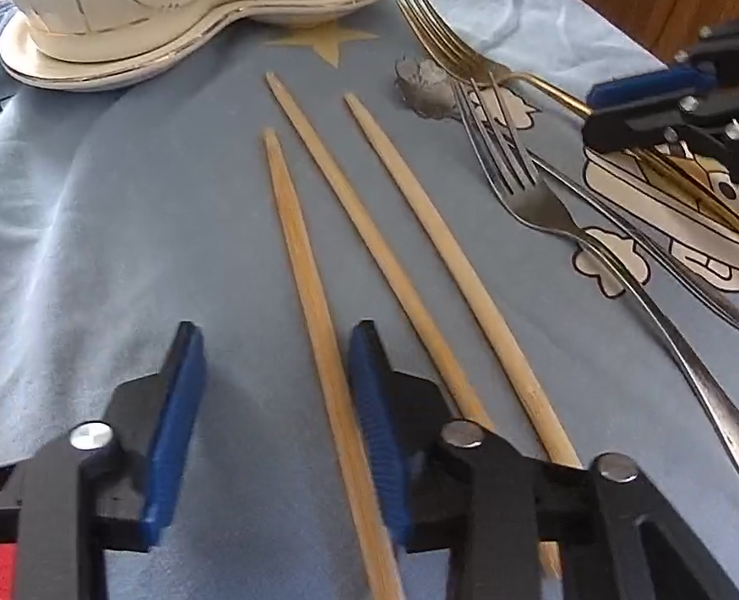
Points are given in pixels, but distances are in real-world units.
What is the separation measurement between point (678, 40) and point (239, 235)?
0.527 m

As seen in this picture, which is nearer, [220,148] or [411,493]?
[411,493]

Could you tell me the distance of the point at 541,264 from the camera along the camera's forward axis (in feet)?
0.511

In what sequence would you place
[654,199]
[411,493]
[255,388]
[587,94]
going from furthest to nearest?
[587,94] → [654,199] → [255,388] → [411,493]

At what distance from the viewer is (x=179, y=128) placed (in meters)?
0.164

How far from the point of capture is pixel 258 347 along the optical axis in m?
0.128

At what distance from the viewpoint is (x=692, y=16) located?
399 millimetres

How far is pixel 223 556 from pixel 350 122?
0.475ft

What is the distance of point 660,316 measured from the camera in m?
0.150

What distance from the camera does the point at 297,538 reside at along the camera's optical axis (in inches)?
4.14

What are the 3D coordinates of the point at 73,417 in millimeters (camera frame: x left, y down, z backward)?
(68, 31, -108)

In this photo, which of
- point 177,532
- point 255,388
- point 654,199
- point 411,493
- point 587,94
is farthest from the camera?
point 587,94

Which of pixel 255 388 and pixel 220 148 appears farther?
pixel 220 148

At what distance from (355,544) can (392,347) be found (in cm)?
5.1

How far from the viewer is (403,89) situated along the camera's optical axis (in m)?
0.190

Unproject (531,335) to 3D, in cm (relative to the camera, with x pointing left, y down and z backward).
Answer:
(-4.6, 1.1, -14.2)

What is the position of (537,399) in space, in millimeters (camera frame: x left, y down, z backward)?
(-43, 26, -128)

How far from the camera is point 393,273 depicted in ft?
0.474

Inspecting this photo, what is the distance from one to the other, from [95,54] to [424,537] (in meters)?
0.181

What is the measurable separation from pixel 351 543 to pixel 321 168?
0.367ft

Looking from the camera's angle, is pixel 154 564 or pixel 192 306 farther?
pixel 192 306

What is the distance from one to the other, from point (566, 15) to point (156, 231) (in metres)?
0.255

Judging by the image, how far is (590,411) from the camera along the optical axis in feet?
0.430
